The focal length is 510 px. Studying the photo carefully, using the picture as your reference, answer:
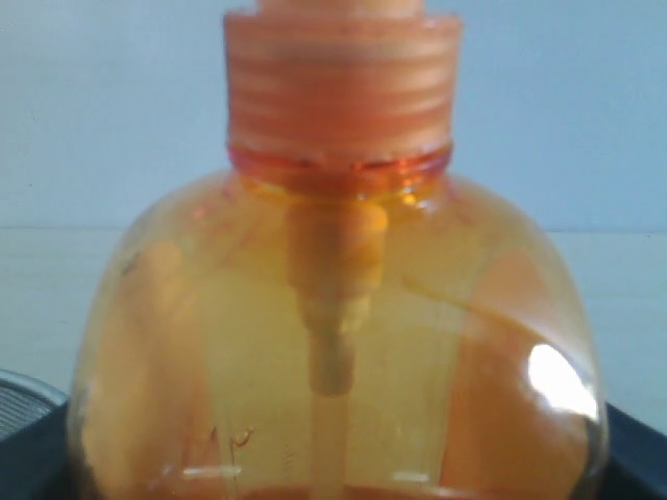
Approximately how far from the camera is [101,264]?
1.510ft

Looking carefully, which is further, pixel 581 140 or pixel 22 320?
pixel 581 140

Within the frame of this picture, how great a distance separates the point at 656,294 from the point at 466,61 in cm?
24.9

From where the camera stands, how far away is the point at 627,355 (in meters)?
0.354

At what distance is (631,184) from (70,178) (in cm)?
54.5

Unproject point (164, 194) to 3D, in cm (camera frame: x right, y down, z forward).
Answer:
(-16.6, -3.5, 51.1)

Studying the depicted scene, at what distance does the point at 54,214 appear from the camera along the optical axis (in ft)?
1.708

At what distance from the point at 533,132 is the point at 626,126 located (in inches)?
3.30

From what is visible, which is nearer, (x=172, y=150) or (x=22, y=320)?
(x=22, y=320)

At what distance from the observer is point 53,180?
19.87 inches

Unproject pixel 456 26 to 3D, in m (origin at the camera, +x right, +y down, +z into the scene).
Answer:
(0.106, -0.171, 0.435)

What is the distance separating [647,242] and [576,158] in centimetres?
11.0

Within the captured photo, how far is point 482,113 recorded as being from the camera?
1.544 feet

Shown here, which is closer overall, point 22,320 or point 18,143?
point 22,320

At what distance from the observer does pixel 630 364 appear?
34.6cm

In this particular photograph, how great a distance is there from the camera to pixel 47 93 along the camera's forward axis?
46.5 centimetres

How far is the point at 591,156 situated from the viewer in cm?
49.0

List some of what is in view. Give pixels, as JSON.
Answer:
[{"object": "bottle", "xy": [334, 314]}]
